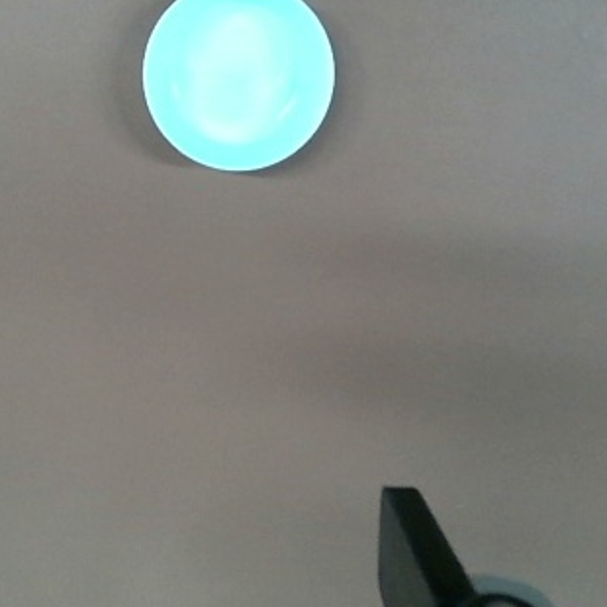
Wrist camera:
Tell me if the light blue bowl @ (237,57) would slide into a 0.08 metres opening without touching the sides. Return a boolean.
false
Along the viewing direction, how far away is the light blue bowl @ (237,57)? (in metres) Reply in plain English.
The camera is separated from the light blue bowl @ (237,57) by 0.507 metres.
